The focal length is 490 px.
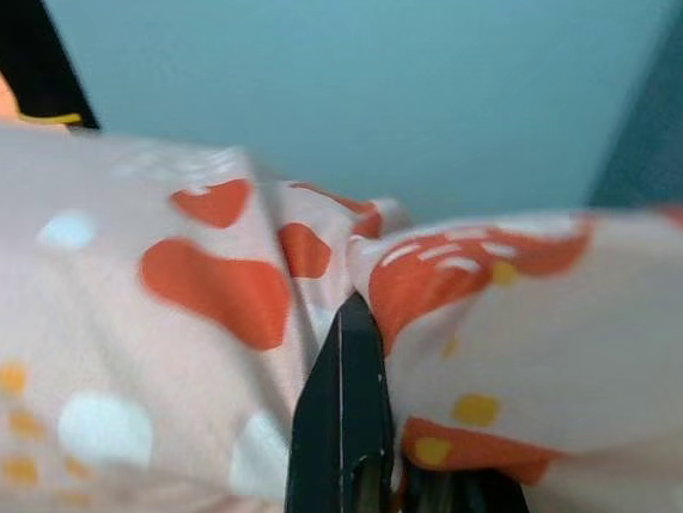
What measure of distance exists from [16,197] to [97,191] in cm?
1.8

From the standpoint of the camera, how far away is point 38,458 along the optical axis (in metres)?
0.089

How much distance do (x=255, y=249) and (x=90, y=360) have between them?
0.127 ft

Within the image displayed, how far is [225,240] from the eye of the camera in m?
0.109

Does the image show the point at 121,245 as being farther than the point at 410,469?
Yes

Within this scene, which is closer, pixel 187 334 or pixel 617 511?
pixel 617 511

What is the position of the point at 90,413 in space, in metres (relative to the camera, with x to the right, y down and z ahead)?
(-0.045, 0.028, 0.087)

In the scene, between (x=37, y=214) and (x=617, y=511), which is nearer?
(x=617, y=511)

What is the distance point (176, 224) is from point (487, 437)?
0.260 ft

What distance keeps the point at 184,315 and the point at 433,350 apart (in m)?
0.048

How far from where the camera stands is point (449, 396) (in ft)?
0.224

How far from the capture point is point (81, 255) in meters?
0.099

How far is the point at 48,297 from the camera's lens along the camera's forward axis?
94mm

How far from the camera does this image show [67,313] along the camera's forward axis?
0.304 feet

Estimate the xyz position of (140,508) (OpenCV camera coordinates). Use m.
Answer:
(-0.038, 0.048, 0.093)

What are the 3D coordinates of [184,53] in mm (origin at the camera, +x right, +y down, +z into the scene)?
(-126, -164, 384)

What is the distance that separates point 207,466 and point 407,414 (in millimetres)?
38

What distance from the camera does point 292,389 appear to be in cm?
9.2

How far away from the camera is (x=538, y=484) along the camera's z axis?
0.066m

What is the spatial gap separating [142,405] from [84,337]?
1.8 cm

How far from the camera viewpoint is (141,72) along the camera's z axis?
41.5cm
